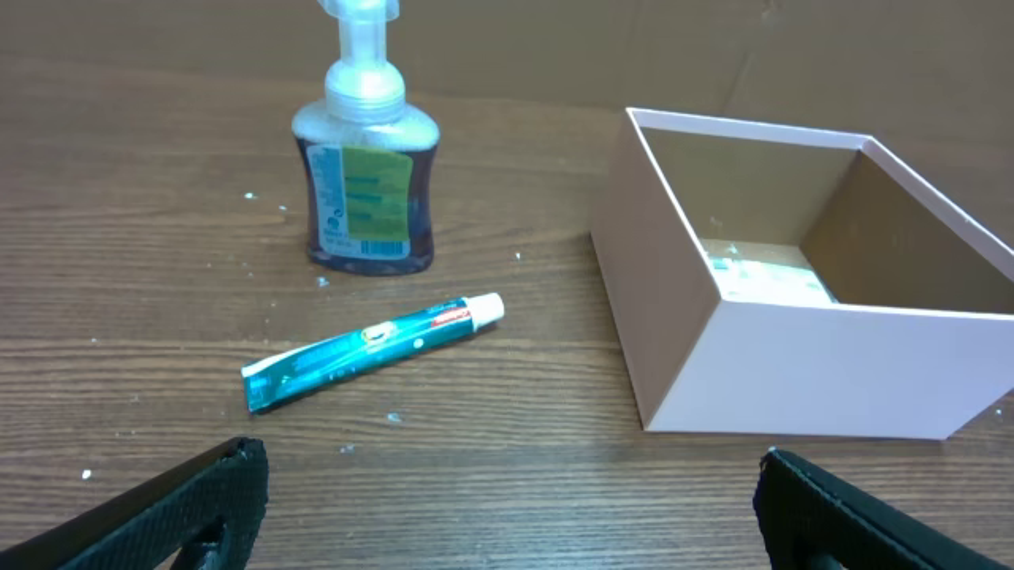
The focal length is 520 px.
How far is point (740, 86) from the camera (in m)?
0.616
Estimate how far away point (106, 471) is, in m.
0.227
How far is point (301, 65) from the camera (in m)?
0.546
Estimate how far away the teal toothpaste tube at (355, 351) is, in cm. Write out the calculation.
True span: about 14.6 cm
Edges: (246, 392), (499, 297)
Span in the image = sqrt((499 - 246)^2 + (392 - 297)^2) = 270 px
Depth = focal length * true span / span in the image = 520 * 14.6 / 270 = 28.1 cm
